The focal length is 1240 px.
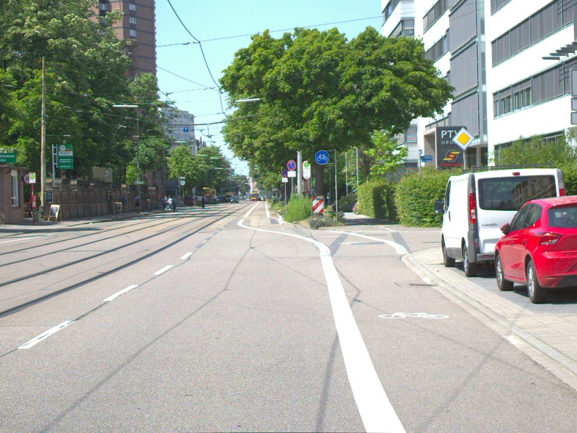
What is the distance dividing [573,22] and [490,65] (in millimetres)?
19653

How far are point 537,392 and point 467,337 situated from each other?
3879mm

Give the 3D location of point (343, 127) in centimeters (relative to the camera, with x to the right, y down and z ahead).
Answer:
(234, -372, 5210)

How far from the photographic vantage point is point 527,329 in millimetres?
14274

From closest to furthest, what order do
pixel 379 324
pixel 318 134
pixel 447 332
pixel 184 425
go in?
1. pixel 184 425
2. pixel 447 332
3. pixel 379 324
4. pixel 318 134

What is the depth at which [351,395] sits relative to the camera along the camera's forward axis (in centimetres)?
967

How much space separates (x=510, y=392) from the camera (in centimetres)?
981

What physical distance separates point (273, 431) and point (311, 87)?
46777 millimetres

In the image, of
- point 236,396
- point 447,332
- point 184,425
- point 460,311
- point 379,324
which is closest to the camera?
point 184,425

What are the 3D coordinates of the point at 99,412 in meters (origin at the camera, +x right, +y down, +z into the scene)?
(-1.34, 1.38, 8.75)

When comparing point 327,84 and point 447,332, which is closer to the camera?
point 447,332

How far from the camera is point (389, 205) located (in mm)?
64341

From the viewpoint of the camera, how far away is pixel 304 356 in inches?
467

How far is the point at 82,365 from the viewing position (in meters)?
11.2

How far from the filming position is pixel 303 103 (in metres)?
55.1

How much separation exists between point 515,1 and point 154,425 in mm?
65371

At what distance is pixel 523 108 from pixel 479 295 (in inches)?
2020

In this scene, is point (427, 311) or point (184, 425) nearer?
point (184, 425)

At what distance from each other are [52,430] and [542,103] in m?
58.3

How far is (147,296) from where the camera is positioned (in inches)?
748

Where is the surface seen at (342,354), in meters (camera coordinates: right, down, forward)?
(0.53, 1.34, 12.17)

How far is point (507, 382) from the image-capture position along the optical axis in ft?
34.2

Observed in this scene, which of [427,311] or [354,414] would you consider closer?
[354,414]
